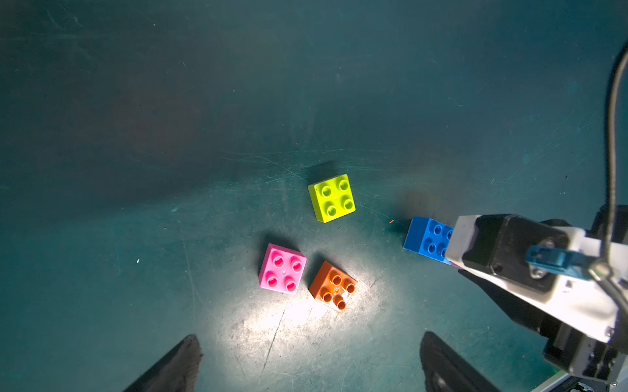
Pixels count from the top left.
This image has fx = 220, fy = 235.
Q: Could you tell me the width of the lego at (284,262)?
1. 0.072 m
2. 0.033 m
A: 2
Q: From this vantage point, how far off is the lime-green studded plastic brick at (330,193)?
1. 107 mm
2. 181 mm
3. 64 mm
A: 2
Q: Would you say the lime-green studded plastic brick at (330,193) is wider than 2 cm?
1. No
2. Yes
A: 2
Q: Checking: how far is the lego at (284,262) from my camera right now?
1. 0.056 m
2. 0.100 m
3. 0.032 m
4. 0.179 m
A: 4
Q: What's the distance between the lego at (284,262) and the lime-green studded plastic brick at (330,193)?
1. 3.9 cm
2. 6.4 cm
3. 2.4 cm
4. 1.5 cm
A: 2
